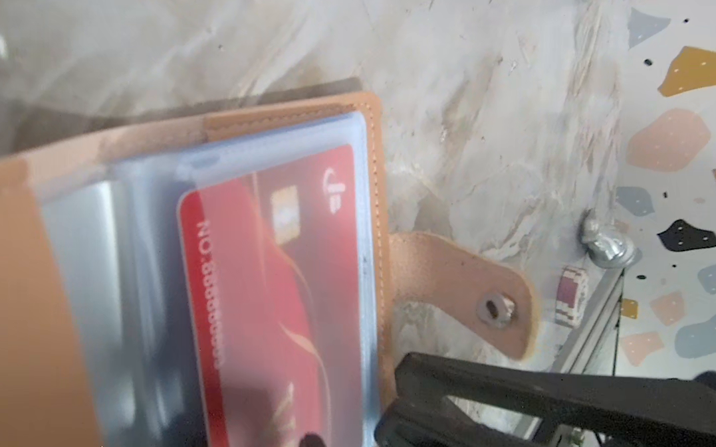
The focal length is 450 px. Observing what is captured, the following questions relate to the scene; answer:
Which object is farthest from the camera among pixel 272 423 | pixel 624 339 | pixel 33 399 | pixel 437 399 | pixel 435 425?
pixel 624 339

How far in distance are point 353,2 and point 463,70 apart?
7.1 centimetres

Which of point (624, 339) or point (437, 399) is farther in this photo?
point (624, 339)

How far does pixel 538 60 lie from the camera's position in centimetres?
24.8

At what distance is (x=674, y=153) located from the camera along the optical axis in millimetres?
497

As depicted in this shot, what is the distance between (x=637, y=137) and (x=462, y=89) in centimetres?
39.3

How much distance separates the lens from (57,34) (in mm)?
59

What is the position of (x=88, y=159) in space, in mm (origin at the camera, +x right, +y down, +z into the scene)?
(-43, -10, 64)

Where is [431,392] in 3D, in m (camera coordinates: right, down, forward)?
(0.020, 0.047, 0.144)

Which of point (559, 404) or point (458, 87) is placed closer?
point (559, 404)

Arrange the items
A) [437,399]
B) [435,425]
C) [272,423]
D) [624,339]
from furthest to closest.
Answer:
[624,339]
[437,399]
[435,425]
[272,423]

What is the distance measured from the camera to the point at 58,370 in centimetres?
6.0

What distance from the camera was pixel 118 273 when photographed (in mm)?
68

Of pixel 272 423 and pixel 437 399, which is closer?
pixel 272 423

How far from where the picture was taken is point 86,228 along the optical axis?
0.063 metres

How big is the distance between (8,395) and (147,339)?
2.2cm

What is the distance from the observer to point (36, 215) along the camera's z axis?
2.25 inches

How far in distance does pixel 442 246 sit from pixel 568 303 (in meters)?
0.235

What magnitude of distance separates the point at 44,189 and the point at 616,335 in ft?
2.023

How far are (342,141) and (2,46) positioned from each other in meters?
0.073

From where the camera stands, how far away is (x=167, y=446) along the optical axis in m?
0.078

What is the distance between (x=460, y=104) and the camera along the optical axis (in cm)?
18.2

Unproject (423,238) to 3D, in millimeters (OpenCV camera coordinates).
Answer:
(18, 4, 141)
